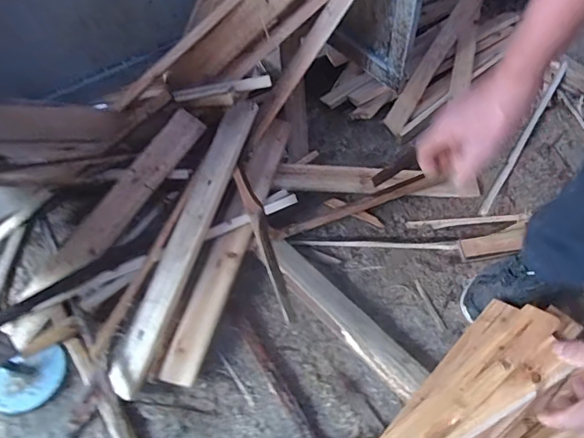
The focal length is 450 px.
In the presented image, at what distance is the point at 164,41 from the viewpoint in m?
0.87

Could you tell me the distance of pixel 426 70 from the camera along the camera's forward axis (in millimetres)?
991

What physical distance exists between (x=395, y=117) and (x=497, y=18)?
0.40 meters

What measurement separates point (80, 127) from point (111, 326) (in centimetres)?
33.5

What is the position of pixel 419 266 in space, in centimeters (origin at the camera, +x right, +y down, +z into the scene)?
(24.0, 9.0, 81.8)

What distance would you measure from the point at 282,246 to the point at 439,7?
2.594ft

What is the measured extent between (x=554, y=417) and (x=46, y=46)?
870mm

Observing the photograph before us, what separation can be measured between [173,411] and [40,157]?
45.3 centimetres

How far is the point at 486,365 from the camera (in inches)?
22.77

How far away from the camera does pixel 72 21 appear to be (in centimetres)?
76.7

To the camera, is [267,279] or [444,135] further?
[267,279]

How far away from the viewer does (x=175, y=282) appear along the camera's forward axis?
710 millimetres

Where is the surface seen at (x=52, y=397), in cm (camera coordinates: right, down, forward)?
(-35.4, 26.9, 71.2)

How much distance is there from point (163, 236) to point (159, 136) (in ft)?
0.55

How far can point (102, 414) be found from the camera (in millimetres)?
696

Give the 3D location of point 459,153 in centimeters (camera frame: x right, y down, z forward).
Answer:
(18.0, -7.0, 46.3)

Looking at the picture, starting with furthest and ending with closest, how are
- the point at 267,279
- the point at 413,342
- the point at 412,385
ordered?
the point at 267,279 → the point at 413,342 → the point at 412,385

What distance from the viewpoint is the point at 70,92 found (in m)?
0.83

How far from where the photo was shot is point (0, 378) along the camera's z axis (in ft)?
2.32

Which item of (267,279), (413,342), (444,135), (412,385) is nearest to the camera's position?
(444,135)

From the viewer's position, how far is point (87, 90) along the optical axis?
0.84m

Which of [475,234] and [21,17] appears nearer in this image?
[21,17]
